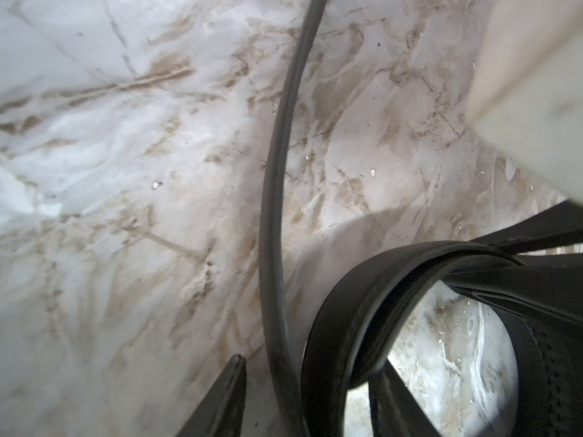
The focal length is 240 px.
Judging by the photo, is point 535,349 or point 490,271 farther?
point 535,349

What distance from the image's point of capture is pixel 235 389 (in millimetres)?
77

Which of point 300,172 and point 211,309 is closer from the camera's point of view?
point 211,309

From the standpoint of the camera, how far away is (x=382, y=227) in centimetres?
12.4

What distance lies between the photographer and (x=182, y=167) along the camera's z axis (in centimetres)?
10.7

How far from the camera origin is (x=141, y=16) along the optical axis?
0.384 feet

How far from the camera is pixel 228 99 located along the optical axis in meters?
0.118

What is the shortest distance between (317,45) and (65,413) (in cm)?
18.3

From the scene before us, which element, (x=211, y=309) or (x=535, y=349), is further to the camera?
(x=535, y=349)

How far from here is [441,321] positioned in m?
0.120

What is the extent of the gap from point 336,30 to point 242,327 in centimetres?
15.4

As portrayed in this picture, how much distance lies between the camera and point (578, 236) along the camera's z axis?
3.13 inches

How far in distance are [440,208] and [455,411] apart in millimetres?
95

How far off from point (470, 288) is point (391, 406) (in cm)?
6.8

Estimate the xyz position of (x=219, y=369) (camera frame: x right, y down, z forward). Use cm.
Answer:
(-2.8, 5.5, 9.5)

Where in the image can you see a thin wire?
[274, 188]

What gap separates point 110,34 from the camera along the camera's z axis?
112 millimetres

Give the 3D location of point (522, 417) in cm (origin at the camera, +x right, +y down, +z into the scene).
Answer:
(11.9, 9.5, 11.9)
